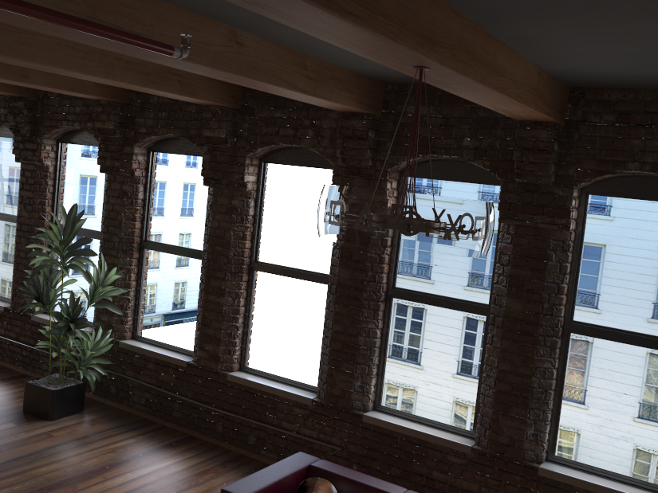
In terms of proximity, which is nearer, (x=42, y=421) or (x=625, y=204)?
(x=625, y=204)

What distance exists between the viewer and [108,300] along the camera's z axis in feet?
24.6

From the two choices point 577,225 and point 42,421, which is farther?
point 42,421

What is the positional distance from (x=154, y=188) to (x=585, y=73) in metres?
4.61

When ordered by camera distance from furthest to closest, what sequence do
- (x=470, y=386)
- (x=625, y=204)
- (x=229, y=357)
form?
(x=229, y=357) → (x=470, y=386) → (x=625, y=204)

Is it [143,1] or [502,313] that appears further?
[502,313]

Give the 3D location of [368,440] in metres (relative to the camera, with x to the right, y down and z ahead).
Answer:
(0.33, 1.59, 5.81)

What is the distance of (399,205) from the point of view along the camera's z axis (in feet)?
9.30

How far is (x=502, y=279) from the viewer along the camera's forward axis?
204 inches

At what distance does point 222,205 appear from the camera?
661 cm

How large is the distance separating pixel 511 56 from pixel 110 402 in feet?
18.4

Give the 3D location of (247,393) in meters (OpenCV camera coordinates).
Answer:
(-0.74, 1.34, 6.50)

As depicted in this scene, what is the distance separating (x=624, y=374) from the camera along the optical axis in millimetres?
4872

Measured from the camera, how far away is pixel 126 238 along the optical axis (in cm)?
737

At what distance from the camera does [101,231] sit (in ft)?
25.0

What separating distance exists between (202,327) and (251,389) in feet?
2.57

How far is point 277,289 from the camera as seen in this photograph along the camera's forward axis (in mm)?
6503

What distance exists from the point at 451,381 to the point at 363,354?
0.76m

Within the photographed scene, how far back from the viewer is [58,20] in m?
2.47

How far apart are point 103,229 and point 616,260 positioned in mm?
5112

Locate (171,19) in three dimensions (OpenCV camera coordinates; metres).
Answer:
(-0.82, -1.18, 3.67)

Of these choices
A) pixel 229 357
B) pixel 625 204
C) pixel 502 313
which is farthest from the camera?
pixel 229 357

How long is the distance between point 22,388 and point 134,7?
18.3 feet
